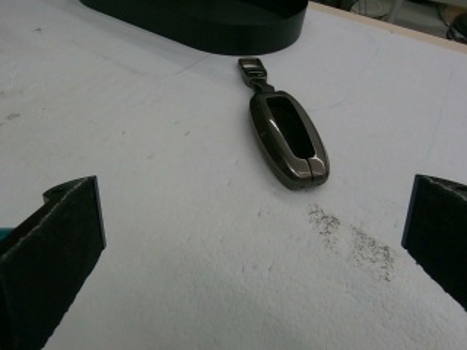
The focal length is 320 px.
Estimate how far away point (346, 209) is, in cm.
18.3
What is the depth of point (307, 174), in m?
0.18
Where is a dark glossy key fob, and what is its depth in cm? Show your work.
Pixel: (286, 133)
Endpoints: (255, 133), (304, 110)
Size in the image = √((304 - 255)² + (133 - 110)²) = 54 px
Real size ≈ 3.7 cm
Distance = focal length × real size / size in the image = 320 × 3.7 / 54 = 21.9 cm
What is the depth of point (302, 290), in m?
0.15
